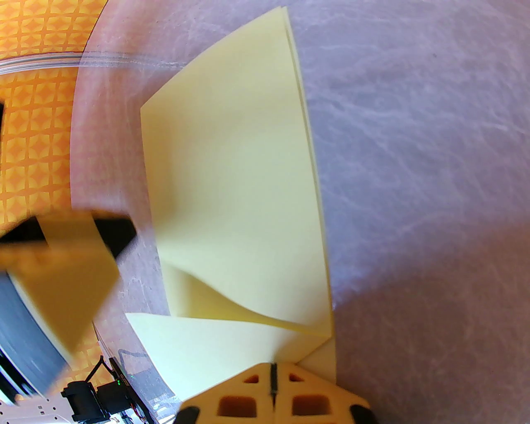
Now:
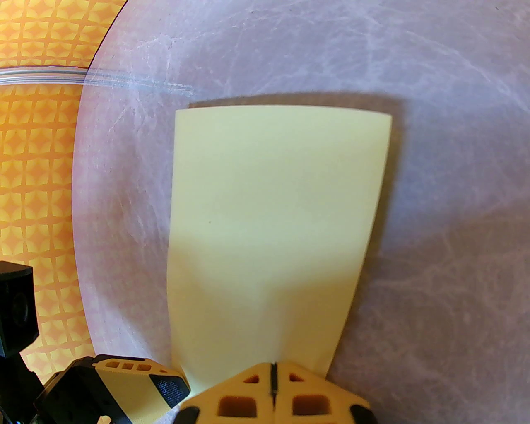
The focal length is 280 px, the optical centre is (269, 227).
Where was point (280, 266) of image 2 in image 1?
[156, 172]
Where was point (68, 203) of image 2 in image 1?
[67, 172]
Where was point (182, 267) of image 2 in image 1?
[125, 191]
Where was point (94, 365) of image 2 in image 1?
moved
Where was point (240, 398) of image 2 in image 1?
on the gripper
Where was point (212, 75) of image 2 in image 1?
[141, 66]
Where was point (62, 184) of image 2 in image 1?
[61, 155]
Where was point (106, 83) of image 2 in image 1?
[93, 68]
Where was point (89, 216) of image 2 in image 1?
[81, 177]
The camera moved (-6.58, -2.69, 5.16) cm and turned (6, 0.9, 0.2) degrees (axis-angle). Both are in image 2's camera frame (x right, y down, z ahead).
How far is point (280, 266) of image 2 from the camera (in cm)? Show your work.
Match in image 1: (156, 172)
Lens distortion: too large to triangulate
Depth ≈ 8.7 cm
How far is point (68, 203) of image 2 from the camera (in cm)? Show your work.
Match in image 1: (67, 172)
Lens distortion: too large to triangulate
Depth ≈ 50.1 cm
